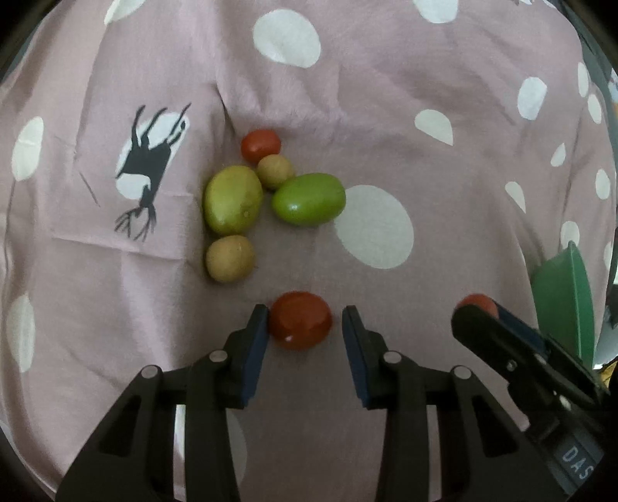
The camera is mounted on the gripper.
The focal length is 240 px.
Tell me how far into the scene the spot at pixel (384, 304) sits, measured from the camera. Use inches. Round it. Roughly 6 in.
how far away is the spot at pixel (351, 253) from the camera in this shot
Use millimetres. Roughly 156 mm.
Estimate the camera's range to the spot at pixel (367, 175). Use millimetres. Roughly 186 mm.
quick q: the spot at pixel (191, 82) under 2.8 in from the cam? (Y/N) N.
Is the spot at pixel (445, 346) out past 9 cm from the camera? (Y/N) Y.
